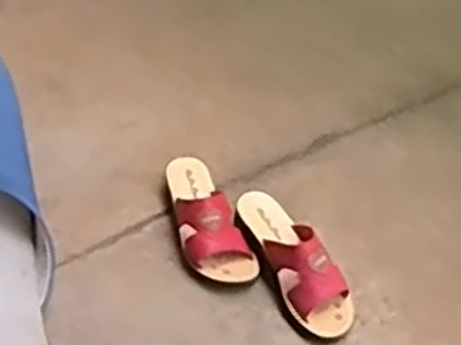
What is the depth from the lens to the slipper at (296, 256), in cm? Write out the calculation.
Edge pixels: (256, 190), (340, 338)
Actual size across the line of sight ≈ 22.8 cm
Size in the image = √((340 − 256)² + (338 − 190)²) = 170 px
Focal length ≈ 830 px
Distance from the camera = focal length × actual size ÷ size in the image = 830 × 22.8 ÷ 170 = 111.3 cm
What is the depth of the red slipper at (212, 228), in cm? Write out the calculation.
Edge pixels: (173, 159), (232, 285)
Actual size across the line of sight ≈ 19.7 cm
Size in the image = √((232 − 173)² + (285 − 159)²) = 139 px
Distance from the camera = focal length × actual size ÷ size in the image = 830 × 19.7 ÷ 139 = 117.6 cm
